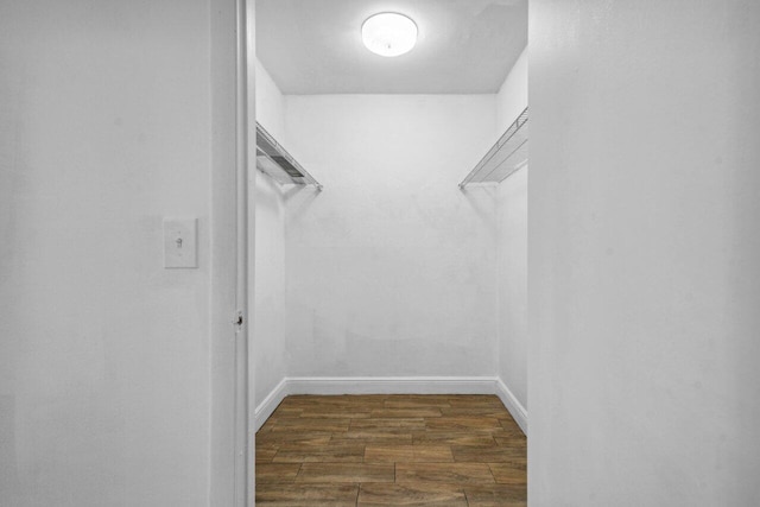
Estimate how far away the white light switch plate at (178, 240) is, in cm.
101.6
